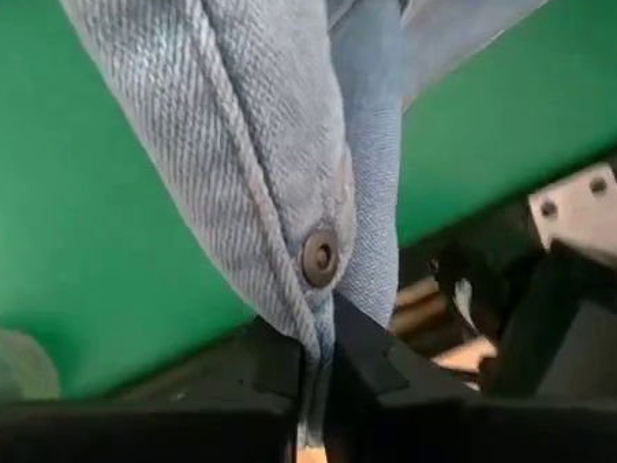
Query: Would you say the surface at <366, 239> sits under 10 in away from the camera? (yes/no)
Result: Yes.
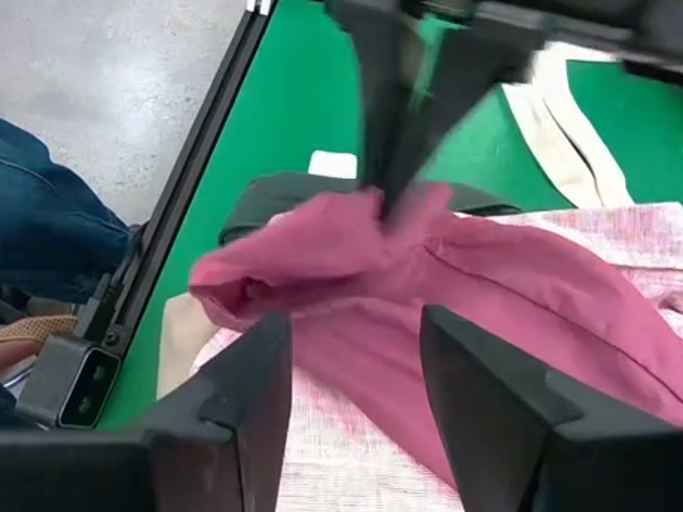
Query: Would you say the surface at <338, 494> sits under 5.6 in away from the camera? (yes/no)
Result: No.
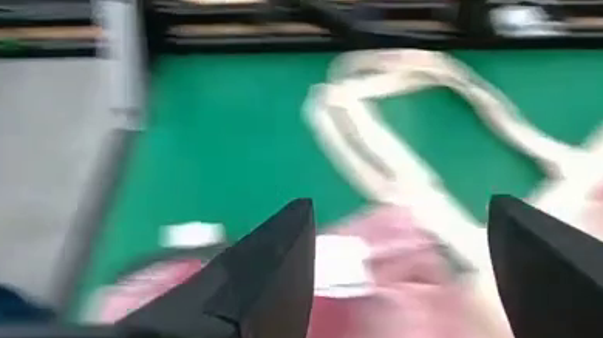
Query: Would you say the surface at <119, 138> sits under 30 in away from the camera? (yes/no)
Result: Yes.
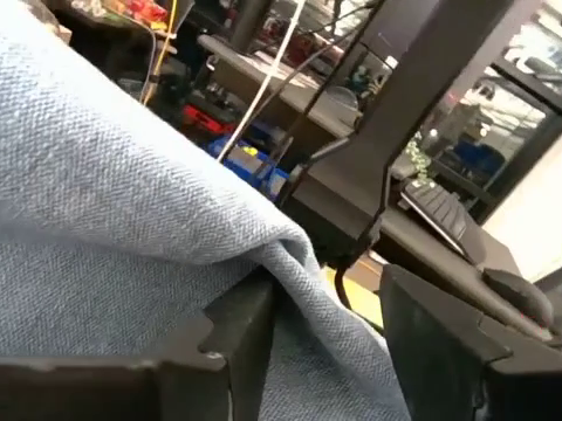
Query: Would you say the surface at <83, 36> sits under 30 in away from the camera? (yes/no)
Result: No.
